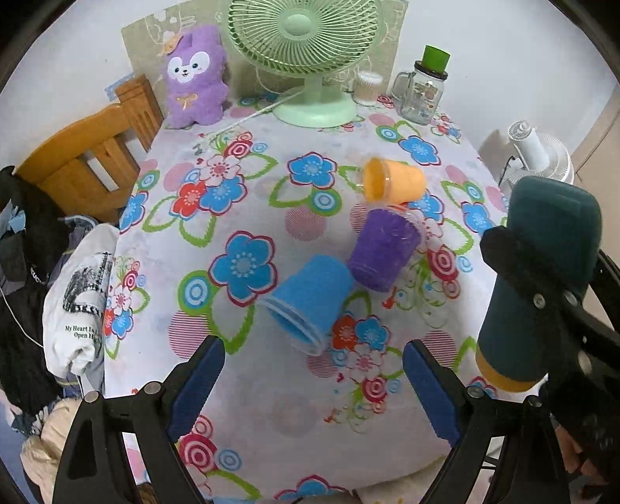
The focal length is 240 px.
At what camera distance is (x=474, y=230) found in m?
0.321

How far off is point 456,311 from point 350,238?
0.558ft

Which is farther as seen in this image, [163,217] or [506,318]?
[163,217]

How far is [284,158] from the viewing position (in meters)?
0.370

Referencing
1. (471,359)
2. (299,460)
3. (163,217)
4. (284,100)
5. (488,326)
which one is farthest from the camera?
(284,100)

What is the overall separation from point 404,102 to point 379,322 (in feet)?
1.512

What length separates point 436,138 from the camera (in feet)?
1.412

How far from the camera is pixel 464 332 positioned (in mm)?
249

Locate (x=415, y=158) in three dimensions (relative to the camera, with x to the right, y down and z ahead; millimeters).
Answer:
(191, -173, 387)

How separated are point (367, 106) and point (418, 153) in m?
0.177

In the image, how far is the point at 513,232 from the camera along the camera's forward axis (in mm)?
78

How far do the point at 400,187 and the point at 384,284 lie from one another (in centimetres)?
12.8

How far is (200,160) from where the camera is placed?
36.9 cm

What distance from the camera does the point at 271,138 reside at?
0.395m

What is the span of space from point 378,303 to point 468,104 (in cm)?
70.3

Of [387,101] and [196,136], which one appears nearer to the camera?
[196,136]

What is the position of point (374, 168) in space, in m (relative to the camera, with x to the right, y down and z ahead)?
(0.088, -0.117, 0.314)

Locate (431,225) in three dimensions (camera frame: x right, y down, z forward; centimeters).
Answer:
(17.8, -4.2, 32.1)

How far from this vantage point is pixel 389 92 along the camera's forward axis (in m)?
0.500

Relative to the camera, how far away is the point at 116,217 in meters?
0.653

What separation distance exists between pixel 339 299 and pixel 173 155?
40.3cm

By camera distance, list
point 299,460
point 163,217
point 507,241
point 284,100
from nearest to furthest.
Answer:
point 507,241 < point 299,460 < point 163,217 < point 284,100
